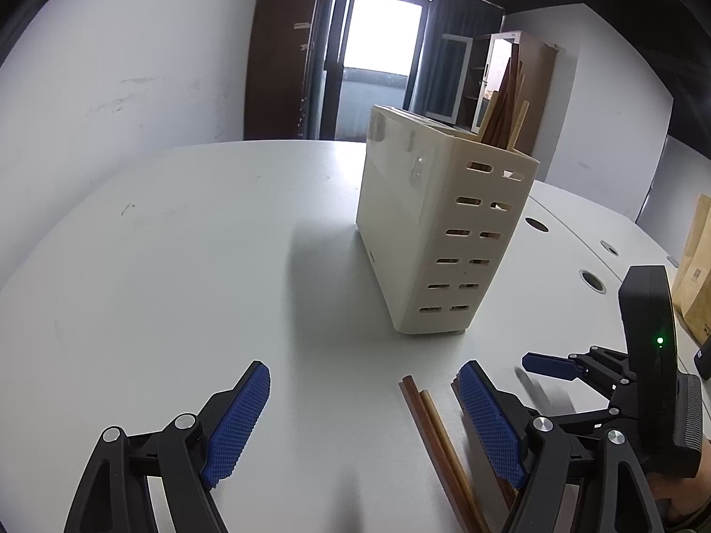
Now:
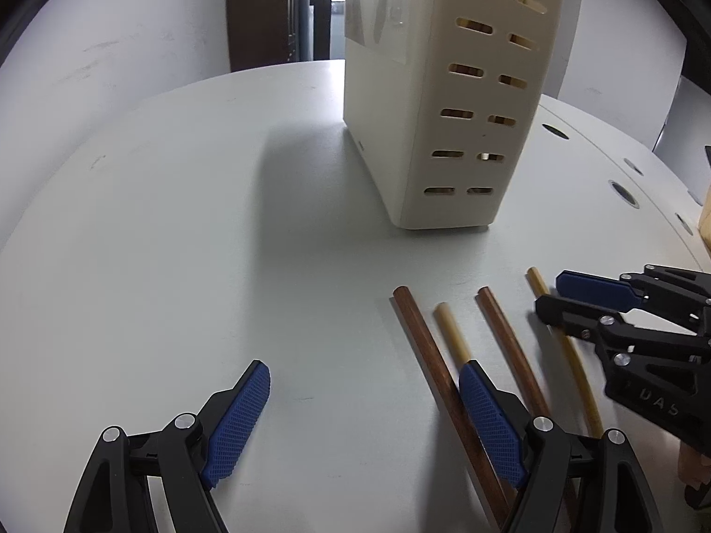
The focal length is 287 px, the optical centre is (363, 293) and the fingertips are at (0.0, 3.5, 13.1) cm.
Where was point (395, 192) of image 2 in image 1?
[399, 308]
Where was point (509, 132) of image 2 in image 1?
[484, 268]
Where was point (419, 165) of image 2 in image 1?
[418, 294]
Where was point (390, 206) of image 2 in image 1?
[394, 315]
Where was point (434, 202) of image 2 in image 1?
[426, 316]
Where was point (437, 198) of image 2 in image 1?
[428, 314]
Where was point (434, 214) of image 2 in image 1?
[426, 323]
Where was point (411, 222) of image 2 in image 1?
[409, 329]
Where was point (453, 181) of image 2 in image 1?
[441, 303]
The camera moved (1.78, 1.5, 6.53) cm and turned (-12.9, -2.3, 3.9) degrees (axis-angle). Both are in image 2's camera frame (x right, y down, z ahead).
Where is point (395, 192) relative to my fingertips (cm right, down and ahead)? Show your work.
Match in image 1: (399, 308)
Lens distortion: too large to triangulate
Depth by eye ≈ 14.6 cm
Right of the camera ≈ 1.7 cm
Down from the camera ≈ -5.4 cm
Offset = (right, down, depth) - fingertips = (1.7, -5.4, 14.6) - (0.0, 3.5, 13.1) = (1.7, -8.9, 1.5) cm
Is that point where the fingertips would close? no
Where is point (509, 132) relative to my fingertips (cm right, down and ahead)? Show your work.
Match in image 1: (484, 268)
Lens distortion: too large to triangulate
Depth by eye ≈ 11.3 cm
Right of the camera ≈ 7.3 cm
Down from the camera ≈ -8.1 cm
Offset = (right, down, depth) - fingertips = (7.3, -8.1, 11.3) - (0.0, 3.5, 13.1) = (7.3, -11.6, -1.8) cm
Is that point where the fingertips would close? no
